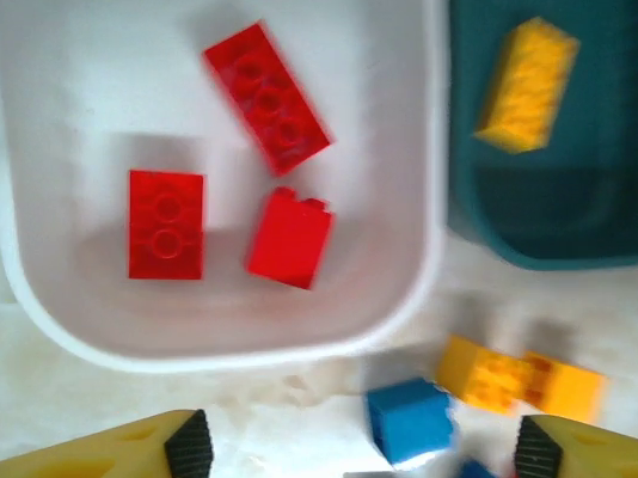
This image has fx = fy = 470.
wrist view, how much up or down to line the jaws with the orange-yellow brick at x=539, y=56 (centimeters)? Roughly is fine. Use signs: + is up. +6
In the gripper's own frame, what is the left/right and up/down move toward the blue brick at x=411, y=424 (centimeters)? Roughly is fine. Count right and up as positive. +3, -11
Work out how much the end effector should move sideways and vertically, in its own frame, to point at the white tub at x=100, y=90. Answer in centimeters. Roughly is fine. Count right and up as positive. -12, +5
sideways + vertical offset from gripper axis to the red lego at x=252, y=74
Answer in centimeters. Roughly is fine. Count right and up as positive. -5, +6
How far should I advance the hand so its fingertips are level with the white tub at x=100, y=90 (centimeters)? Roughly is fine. 16
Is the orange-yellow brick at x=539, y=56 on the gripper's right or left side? right
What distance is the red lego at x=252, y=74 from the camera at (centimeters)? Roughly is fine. 21
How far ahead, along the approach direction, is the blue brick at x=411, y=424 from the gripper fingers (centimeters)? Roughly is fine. 12
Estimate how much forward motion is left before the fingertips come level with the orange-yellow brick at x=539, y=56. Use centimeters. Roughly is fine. 22
